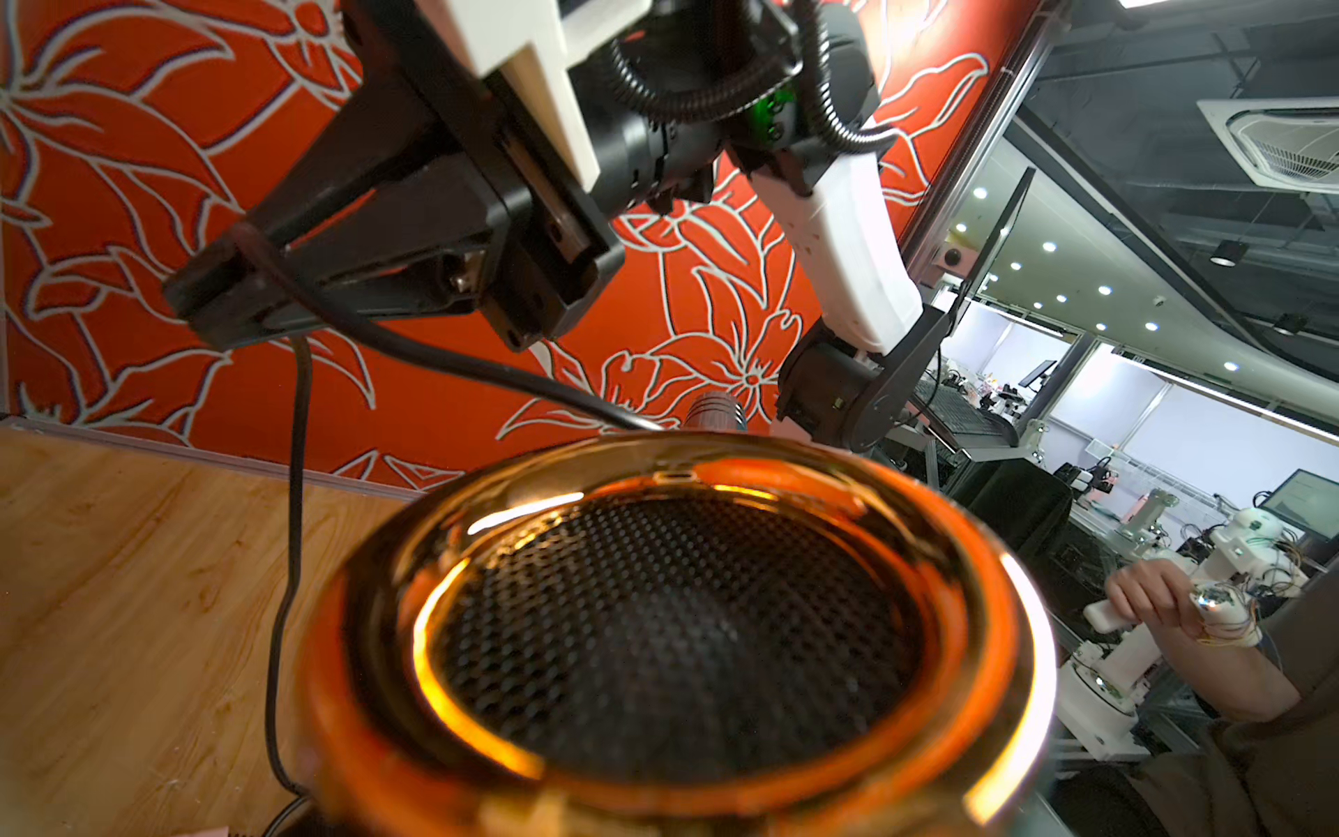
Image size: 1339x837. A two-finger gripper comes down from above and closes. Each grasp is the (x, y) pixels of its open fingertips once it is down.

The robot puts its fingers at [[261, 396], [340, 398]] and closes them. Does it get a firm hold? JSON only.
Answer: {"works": true}

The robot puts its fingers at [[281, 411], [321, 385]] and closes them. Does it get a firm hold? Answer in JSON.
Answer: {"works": false, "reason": "slips"}

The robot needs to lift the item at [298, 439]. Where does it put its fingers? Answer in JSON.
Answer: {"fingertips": [[273, 409], [326, 412]]}

